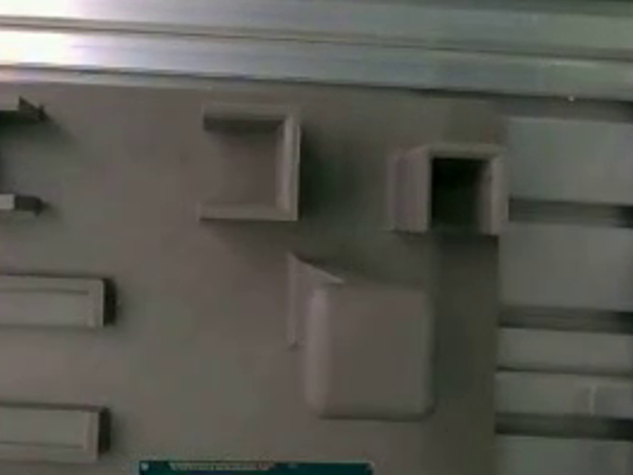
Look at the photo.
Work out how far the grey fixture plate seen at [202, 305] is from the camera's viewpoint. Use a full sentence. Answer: The estimated depth of the grey fixture plate seen at [202, 305] from the camera is 0.350 m.
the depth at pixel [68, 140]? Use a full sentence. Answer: Relative to the camera, pixel [68, 140] sits at a depth of 0.344 m.
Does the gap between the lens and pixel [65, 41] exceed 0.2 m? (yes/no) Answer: Yes.
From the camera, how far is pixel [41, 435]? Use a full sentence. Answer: Measured from the camera, pixel [41, 435] is 0.335 m away.
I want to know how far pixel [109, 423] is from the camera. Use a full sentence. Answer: The camera sees pixel [109, 423] at a depth of 0.347 m.
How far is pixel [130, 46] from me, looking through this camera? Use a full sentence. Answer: The depth of pixel [130, 46] is 0.352 m.
